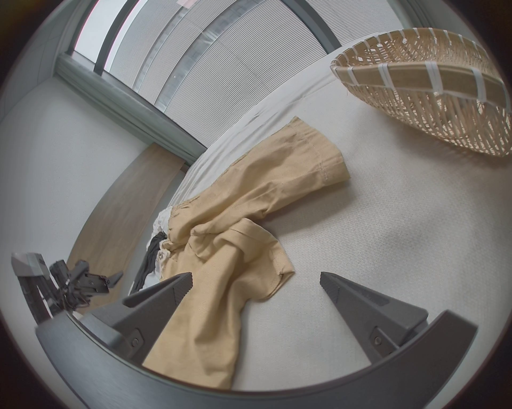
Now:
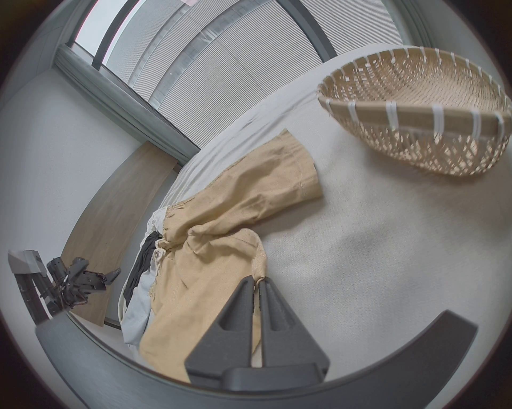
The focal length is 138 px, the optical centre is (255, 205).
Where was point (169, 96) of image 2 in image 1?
[174, 99]
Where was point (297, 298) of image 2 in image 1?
[322, 316]
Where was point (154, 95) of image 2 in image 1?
[159, 98]
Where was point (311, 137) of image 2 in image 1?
[326, 121]
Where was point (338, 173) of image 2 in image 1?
[365, 156]
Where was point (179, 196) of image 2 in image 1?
[186, 196]
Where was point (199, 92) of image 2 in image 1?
[204, 91]
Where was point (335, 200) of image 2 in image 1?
[367, 188]
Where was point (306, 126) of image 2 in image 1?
[319, 112]
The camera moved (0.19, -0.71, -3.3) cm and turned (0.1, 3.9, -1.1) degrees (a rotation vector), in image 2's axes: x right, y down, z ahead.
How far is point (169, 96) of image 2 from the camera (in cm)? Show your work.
Same point in image 1: (174, 99)
Lens distortion: too large to triangulate
Estimated depth ≈ 88.5 cm
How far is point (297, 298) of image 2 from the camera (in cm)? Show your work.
Same point in image 1: (322, 316)
Lens distortion: too large to triangulate
Estimated depth ≈ 11.0 cm
